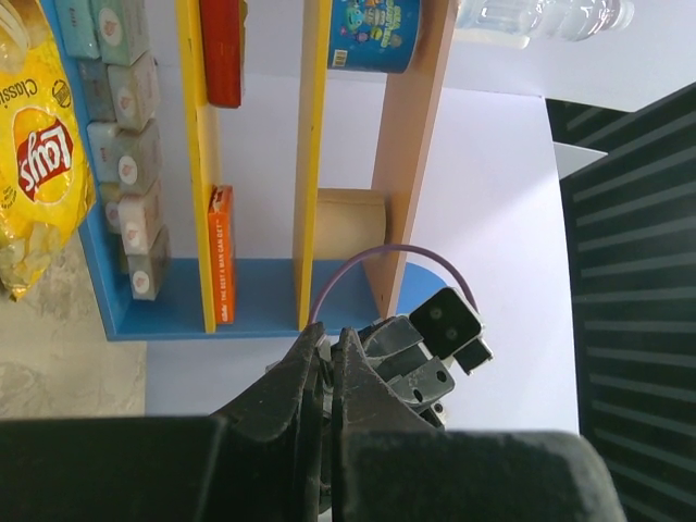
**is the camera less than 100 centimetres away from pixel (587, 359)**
No

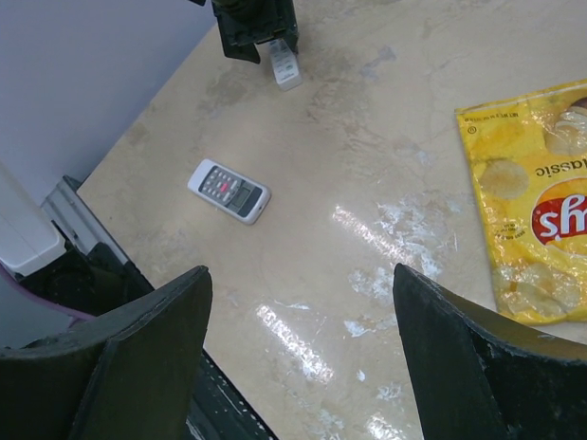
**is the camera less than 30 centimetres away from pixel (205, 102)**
No

